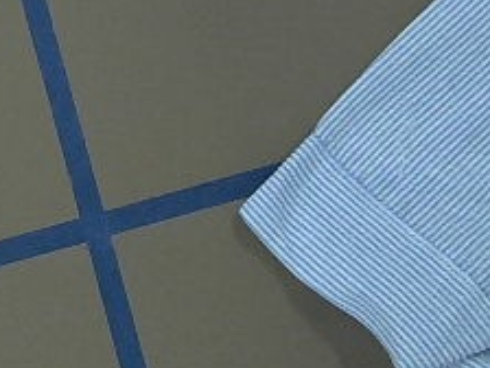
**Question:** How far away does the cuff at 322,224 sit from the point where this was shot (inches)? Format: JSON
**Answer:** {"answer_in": 15.7}

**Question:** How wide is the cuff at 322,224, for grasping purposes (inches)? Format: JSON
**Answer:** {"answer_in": 1.6}

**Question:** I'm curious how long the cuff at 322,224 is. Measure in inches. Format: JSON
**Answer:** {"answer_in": 3.8}

